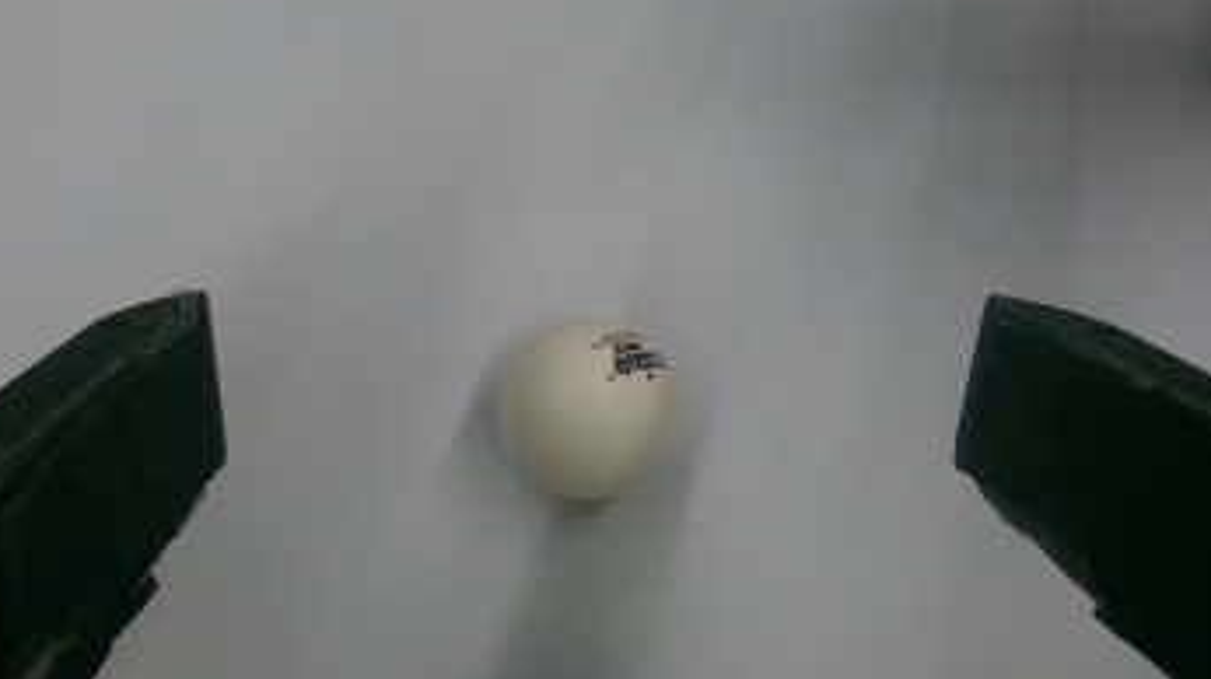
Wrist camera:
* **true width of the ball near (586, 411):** 3.8 centimeters
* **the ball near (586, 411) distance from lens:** 15.5 centimeters
